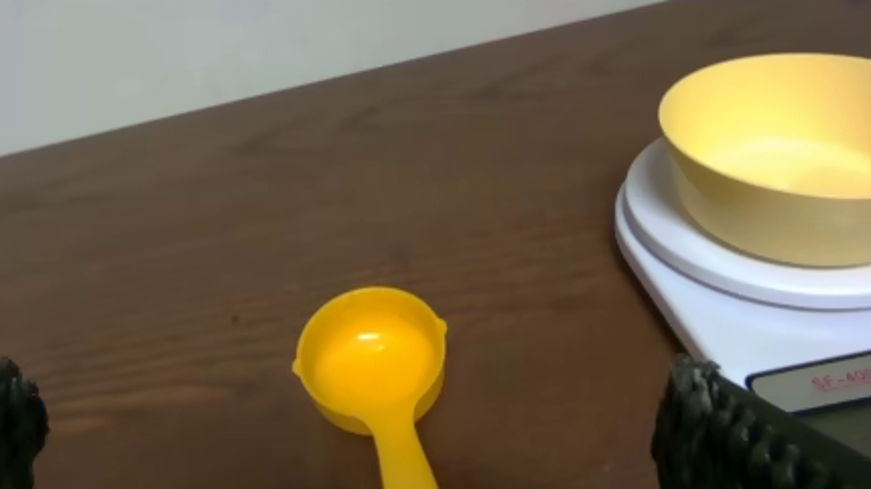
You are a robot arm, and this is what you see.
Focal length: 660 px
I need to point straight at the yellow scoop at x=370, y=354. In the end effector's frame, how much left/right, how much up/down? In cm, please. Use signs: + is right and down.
(0.8, 13.9)
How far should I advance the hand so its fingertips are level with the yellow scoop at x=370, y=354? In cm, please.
16.9
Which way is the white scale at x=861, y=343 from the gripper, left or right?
right
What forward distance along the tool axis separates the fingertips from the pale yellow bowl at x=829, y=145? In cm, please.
21.8
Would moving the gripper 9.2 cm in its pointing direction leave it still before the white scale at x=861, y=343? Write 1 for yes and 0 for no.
1
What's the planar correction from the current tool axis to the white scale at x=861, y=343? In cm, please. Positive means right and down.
(19.5, 9.6)
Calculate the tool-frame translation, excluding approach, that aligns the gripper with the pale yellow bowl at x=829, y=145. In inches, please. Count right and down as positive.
(9.0, 2.1)
